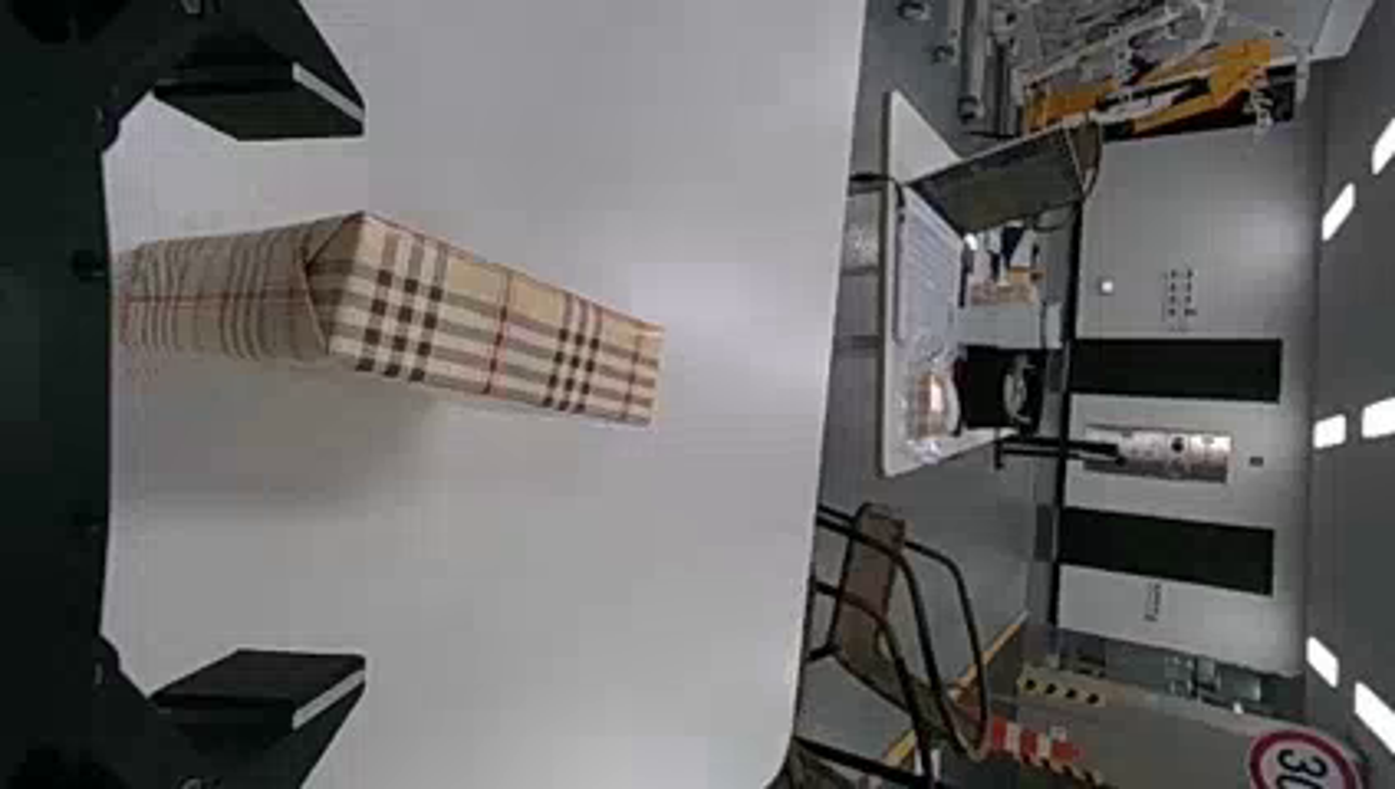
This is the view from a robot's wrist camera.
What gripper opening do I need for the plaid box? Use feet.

0.1

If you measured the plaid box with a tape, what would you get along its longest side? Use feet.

0.5

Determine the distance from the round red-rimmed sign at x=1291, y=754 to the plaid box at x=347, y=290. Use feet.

15.7

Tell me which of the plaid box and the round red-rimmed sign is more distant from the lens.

round red-rimmed sign

